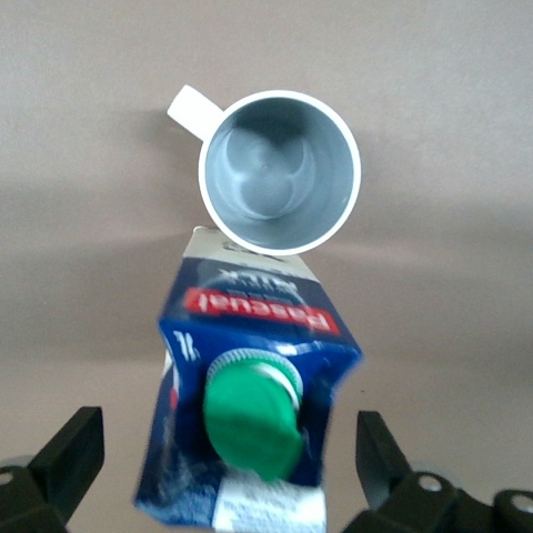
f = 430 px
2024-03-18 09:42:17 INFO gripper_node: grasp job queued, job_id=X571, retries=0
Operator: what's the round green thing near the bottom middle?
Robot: a plastic screw cap
Operator: how much left or right till im lined up with the milk carton at (x=245, y=405)
Robot: 0.3 inches to the right
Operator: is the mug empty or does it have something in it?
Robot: the mug looks empty.
Operator: Does the TCP fall short of the cream-white mug at (x=280, y=172) after 4 inches along its heading? Reply YES or NO.
Robot: YES
Operator: What is the lateral distance, with direction, from the gripper tips to the cream-white mug at (x=280, y=172)?
Robot: 1.0 inches to the right
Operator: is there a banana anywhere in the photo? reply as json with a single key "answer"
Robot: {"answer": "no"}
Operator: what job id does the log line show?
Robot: the job id in the log is X571.
